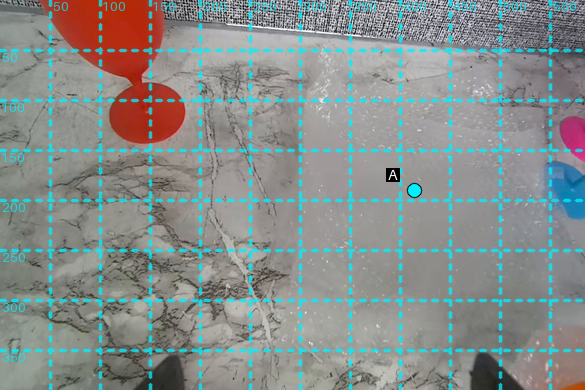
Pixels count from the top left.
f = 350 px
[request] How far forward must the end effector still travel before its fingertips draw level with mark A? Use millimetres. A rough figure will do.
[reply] 278 mm
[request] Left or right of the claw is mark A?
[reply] right
